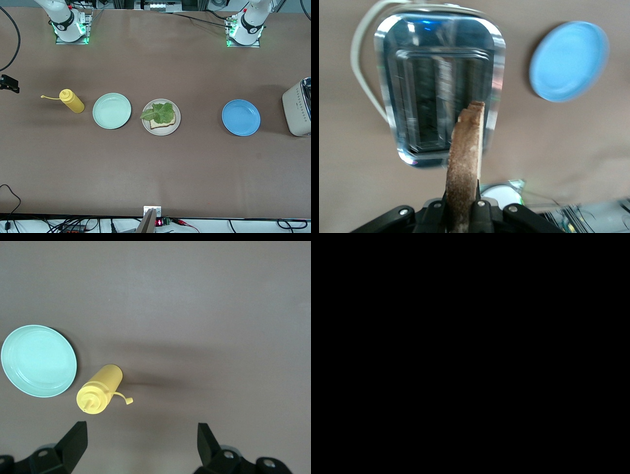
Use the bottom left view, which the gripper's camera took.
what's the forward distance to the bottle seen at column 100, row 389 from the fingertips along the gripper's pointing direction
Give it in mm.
~202mm
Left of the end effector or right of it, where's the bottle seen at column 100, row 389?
left
